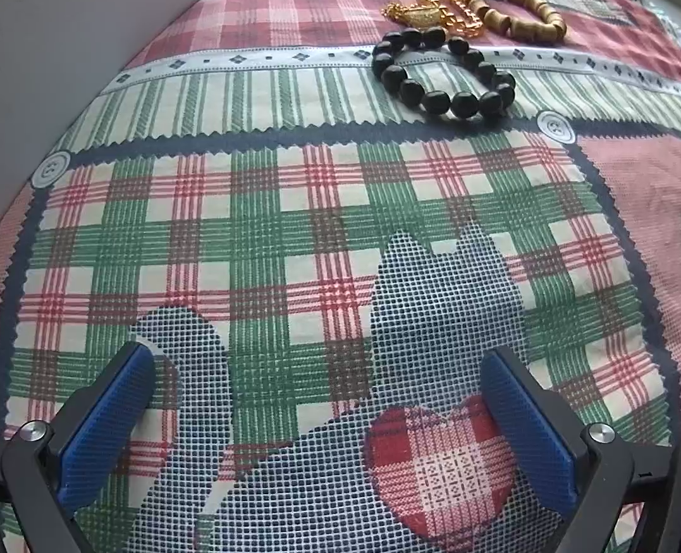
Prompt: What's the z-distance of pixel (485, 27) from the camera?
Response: Close to 208 mm.

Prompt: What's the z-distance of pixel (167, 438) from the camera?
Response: Close to 97 mm.

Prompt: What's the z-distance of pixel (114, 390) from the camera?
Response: Close to 83 mm.

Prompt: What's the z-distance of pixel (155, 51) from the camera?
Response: Close to 177 mm.

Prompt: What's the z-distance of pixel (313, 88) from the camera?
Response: Close to 164 mm.

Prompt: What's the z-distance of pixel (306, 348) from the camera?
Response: Close to 112 mm.

